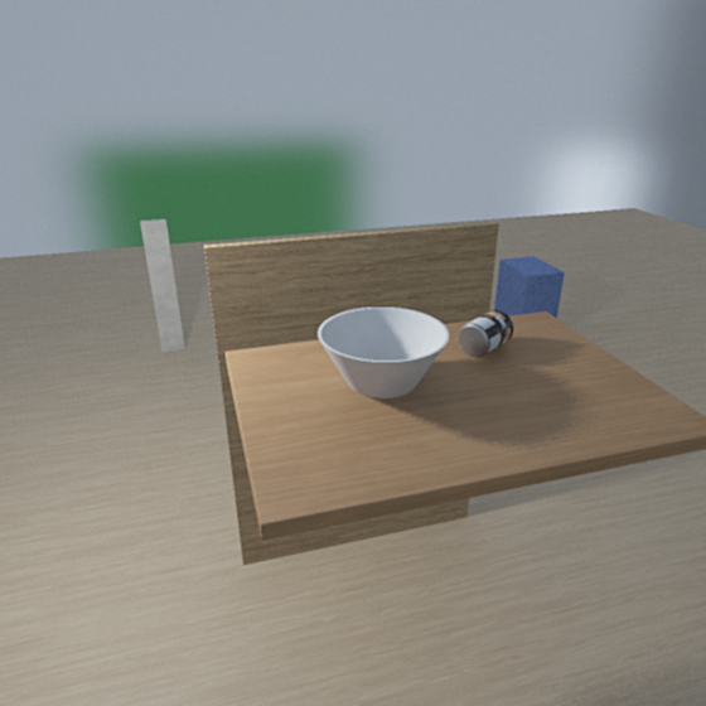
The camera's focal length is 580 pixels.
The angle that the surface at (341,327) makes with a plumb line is 28°.
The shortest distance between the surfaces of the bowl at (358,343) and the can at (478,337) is 9.6 cm.
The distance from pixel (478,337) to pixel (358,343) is 24.7 cm.
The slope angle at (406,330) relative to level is 62°.
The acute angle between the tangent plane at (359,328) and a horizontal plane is 62°.
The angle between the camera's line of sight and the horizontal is 27°.
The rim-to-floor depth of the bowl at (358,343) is 10.0 cm.
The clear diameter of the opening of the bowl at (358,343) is 23.6 cm.
